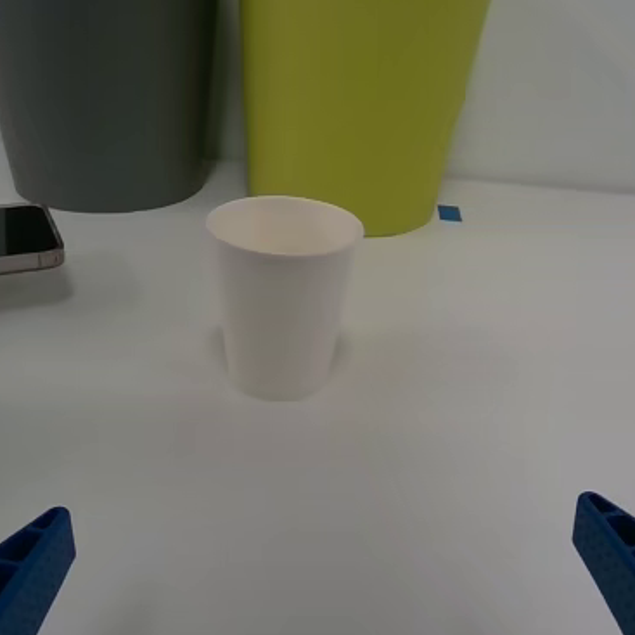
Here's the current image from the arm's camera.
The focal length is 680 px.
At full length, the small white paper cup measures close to 10.1 cm.
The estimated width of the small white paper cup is 5.7 cm.
